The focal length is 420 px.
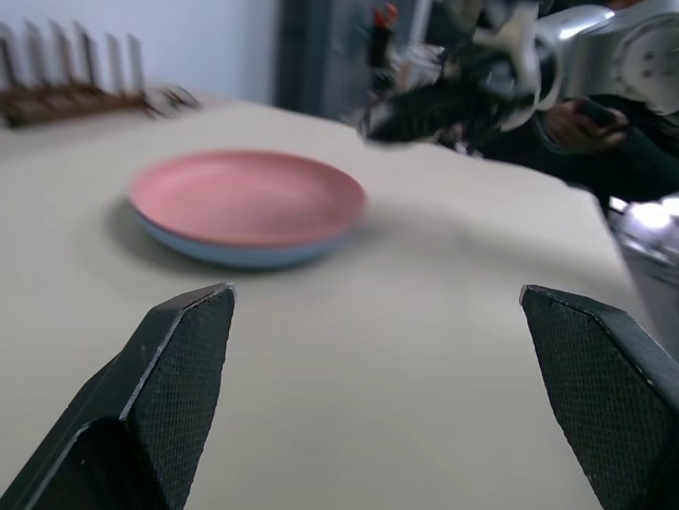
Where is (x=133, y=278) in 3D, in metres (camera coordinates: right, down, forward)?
(-0.134, 0.013, 0.268)

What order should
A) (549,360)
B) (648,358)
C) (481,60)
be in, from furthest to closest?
(481,60) > (549,360) > (648,358)

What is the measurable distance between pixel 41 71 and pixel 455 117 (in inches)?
23.35

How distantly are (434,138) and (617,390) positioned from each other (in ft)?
0.810

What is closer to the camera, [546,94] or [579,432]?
[579,432]

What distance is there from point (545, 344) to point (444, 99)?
22.5 cm

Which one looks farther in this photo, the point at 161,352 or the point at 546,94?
the point at 546,94

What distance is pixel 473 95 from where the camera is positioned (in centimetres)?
27.5

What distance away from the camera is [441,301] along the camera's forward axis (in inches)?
11.72

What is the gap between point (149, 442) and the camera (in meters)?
0.060

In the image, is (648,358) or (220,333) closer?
(648,358)

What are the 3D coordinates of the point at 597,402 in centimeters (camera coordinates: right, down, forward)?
(4.5, 2.5, 7.2)

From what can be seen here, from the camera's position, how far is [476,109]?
0.279m

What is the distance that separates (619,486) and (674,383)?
2.0 centimetres

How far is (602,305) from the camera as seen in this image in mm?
79

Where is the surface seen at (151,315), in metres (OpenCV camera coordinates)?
(-0.034, 0.010, 0.075)

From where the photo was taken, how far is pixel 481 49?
273mm

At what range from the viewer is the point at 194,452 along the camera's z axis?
0.075 meters

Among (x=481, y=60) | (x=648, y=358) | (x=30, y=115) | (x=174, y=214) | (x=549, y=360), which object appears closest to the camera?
(x=648, y=358)

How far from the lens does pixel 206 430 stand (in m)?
0.081

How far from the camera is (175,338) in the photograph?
7.0 centimetres

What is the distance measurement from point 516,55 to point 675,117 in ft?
0.426
